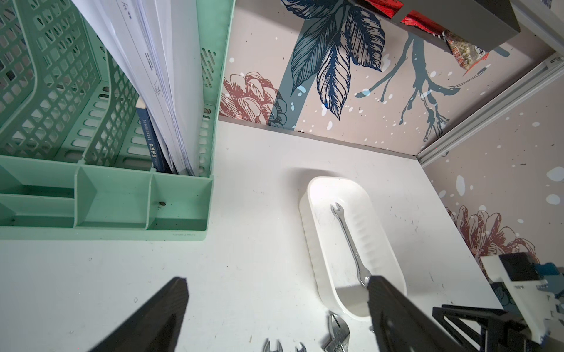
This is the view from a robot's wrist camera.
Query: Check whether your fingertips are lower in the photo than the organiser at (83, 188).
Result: Yes.
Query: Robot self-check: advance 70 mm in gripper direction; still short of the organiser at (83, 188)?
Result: Yes.
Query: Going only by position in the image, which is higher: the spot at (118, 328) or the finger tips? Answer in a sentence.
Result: In the image, the finger tips appear higher than the spot at (118, 328).
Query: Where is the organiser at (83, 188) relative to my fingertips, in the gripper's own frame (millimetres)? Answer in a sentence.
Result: Go 259 mm to the left, 49 mm down and 163 mm forward.
